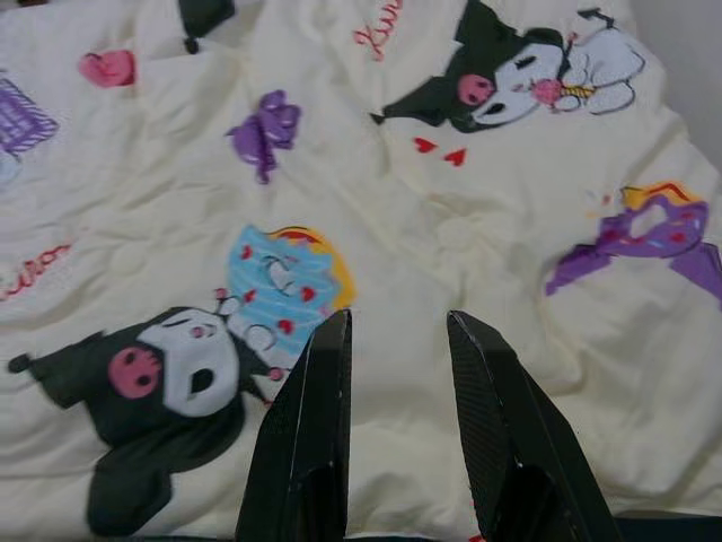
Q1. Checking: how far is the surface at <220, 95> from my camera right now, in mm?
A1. I'd say 554 mm.

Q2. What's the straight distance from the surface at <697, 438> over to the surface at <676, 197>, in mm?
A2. They're about 188 mm apart.

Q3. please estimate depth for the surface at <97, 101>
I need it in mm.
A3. It's 582 mm away.

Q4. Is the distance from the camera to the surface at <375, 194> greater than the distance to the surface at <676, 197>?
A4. Yes.

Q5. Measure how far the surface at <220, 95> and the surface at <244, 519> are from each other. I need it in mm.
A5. About 571 mm, straight-line.

